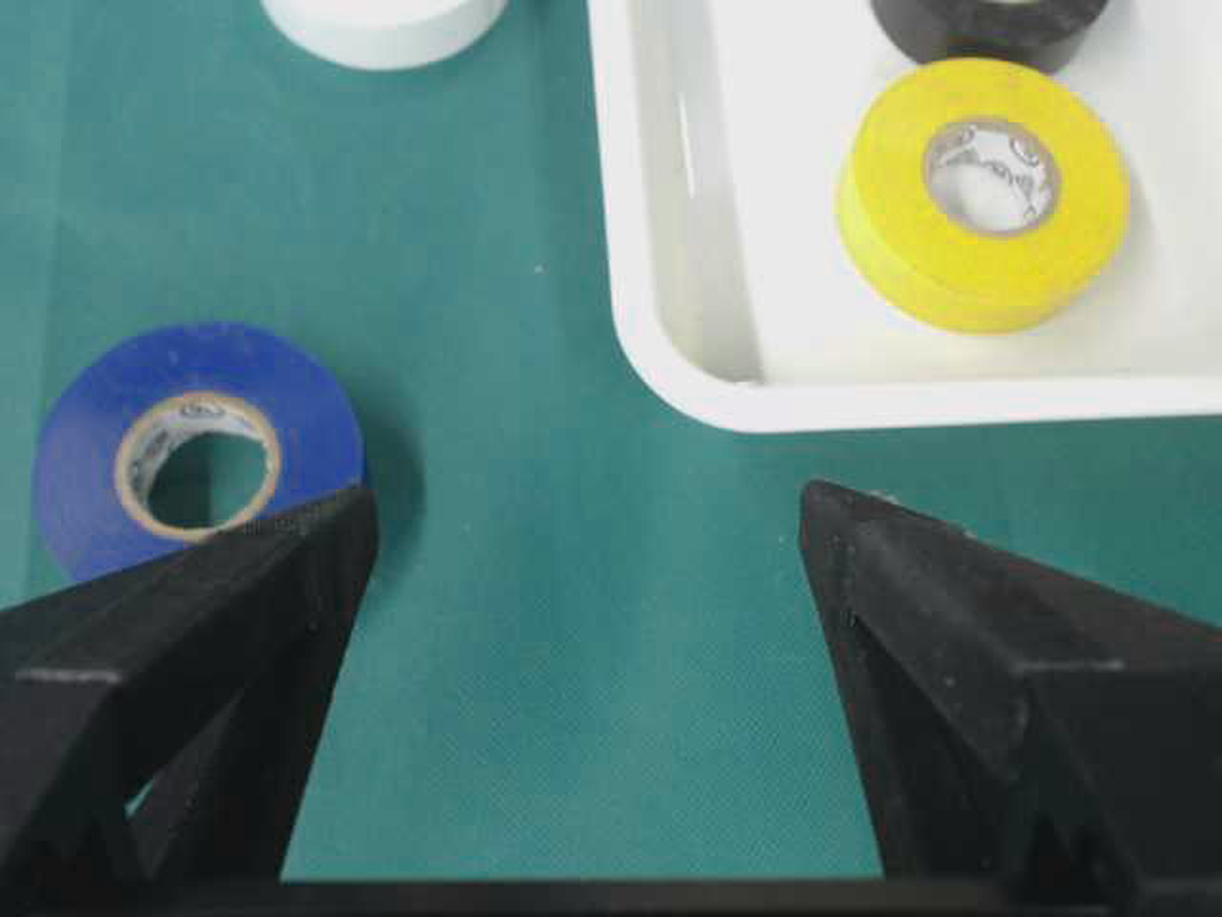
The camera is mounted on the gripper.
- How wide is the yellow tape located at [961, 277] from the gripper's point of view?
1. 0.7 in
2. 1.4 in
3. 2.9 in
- 3
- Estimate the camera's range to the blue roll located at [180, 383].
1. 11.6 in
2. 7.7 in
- 1
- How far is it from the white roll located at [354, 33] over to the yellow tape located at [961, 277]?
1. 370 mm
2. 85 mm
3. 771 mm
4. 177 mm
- 4
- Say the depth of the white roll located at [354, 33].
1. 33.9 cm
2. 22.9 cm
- 1
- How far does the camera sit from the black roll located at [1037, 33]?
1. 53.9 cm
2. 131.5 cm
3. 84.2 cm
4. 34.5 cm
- 4
